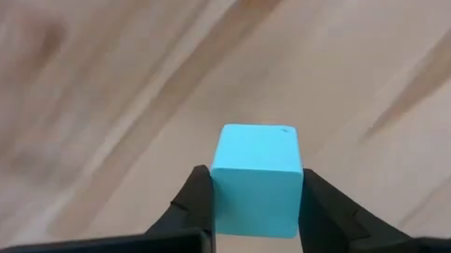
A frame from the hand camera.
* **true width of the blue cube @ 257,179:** 2.9 centimeters
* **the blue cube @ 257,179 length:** 4.2 centimeters
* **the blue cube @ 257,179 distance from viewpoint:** 9.5 centimeters
